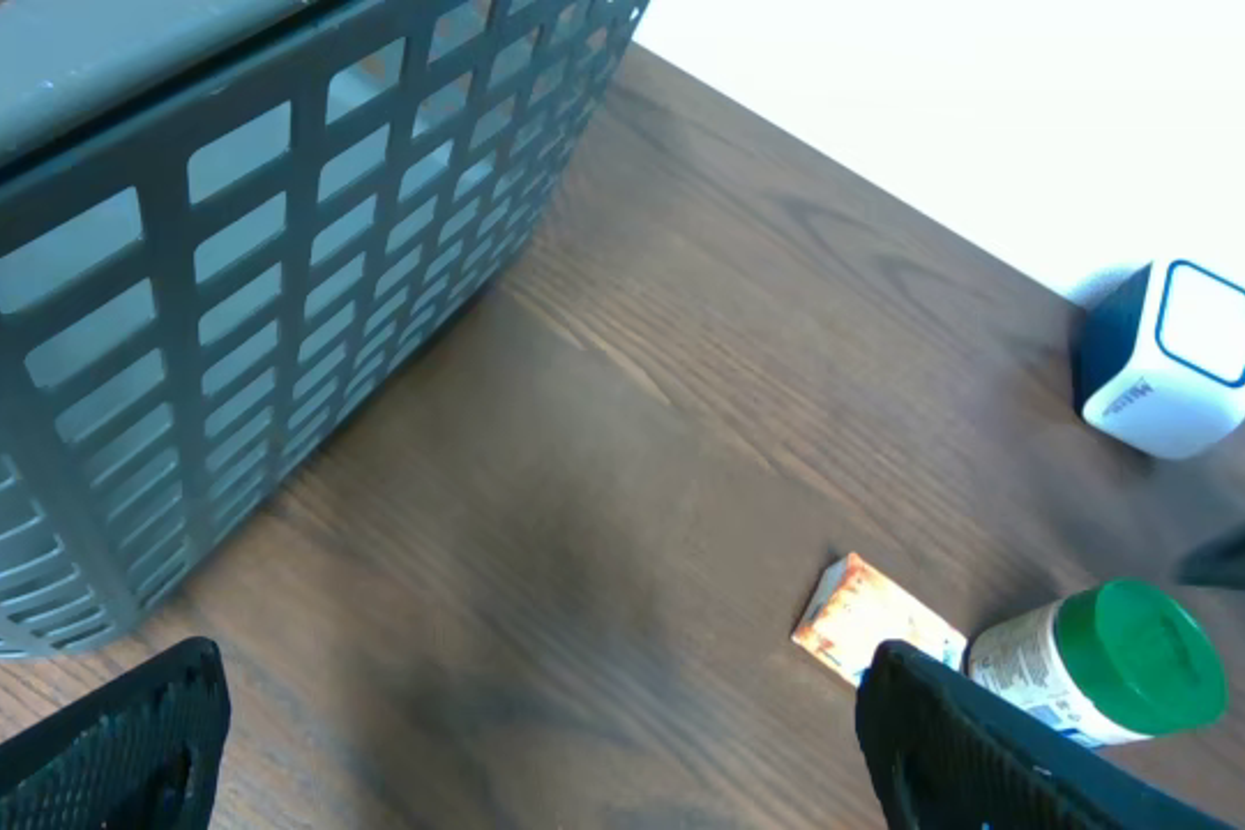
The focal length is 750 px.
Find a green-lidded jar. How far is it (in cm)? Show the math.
Position in the image: (1103, 660)
Endpoints: (1077, 596), (1111, 744)
Apparent size = sqrt((1111 - 1077)^2 + (744 - 596)^2) = 152 px
Physical size: about 6.6 cm
Depth = focal length * physical size / apparent size = 750 * 6.6 / 152 = 32.6 cm
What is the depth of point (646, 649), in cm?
35.5
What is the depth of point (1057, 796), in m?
0.06
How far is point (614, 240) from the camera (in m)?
0.50
